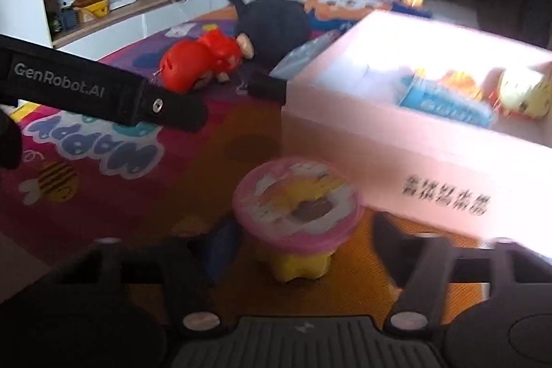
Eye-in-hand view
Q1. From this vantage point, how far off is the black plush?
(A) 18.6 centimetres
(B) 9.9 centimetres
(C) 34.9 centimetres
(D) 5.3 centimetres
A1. C

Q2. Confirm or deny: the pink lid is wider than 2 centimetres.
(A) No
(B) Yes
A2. B

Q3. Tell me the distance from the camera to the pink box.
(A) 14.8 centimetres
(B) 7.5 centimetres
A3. A

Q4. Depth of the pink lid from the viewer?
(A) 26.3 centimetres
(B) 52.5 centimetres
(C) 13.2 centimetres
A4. C

